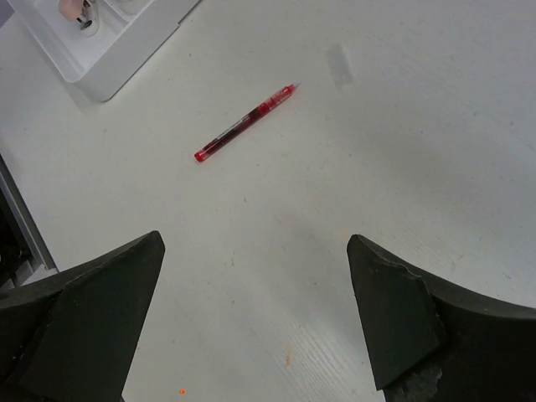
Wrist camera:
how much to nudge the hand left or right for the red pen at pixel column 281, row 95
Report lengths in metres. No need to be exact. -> right: 0.02
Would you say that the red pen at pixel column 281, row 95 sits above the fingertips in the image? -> yes
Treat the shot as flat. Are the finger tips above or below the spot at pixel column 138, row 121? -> below
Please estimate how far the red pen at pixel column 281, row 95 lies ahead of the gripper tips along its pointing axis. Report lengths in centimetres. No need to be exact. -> 19
